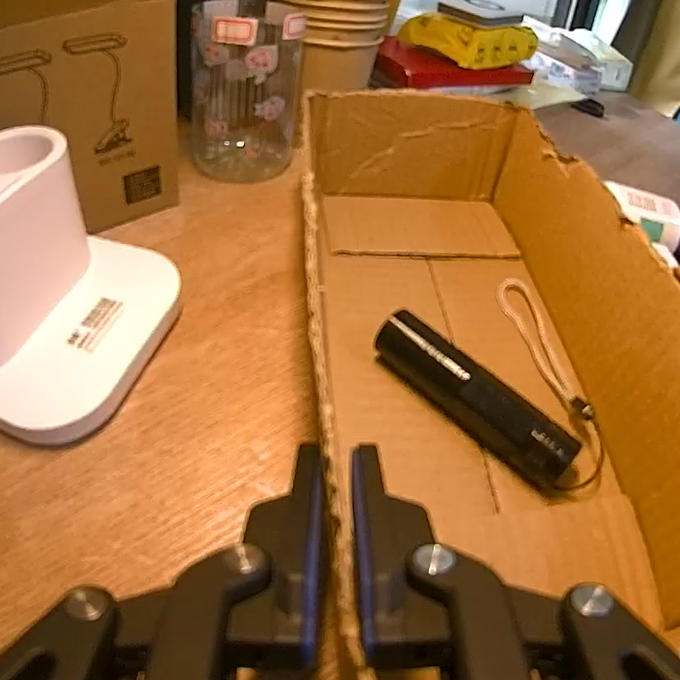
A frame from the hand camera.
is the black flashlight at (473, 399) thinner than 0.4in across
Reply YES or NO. NO
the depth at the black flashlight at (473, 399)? 6.8in
